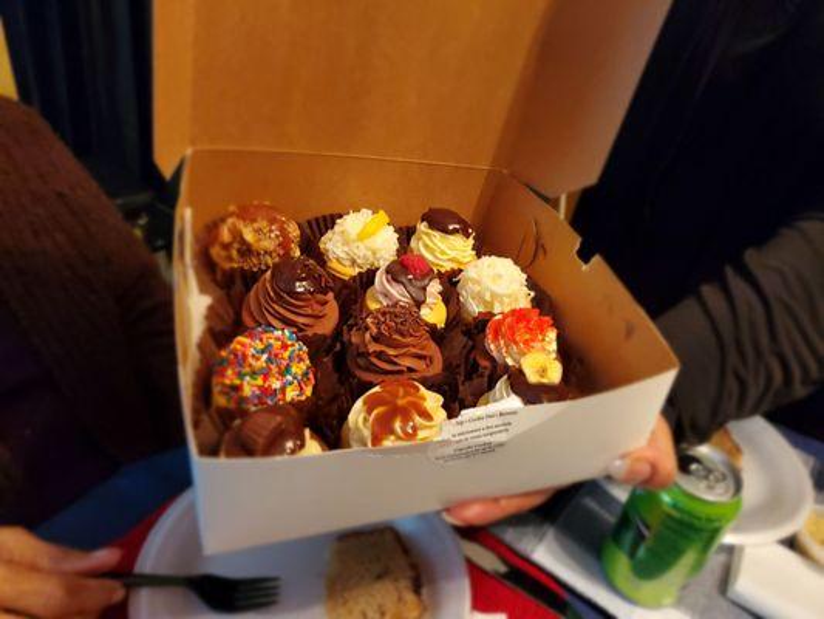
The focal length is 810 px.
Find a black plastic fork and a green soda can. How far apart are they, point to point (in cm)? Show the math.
Black plastic fork: at (214, 588), depth ≈ 59.3 cm
Green soda can: at (673, 528), depth ≈ 61.5 cm
Offset across the image ≈ 34.5 cm
Depth offset = 61.5 − 59.3 = 2.2 cm
Distance = √(offset across the image² + depth offset²) = √(34.5² + 2.2²) = 34.6 cm
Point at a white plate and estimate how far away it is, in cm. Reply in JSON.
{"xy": [764, 485], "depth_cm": 78.8}
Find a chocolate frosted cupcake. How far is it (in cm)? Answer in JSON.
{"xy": [271, 435], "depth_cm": 45.6}
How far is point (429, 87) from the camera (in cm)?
58.2
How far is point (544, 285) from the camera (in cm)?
63.5
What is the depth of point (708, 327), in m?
0.734
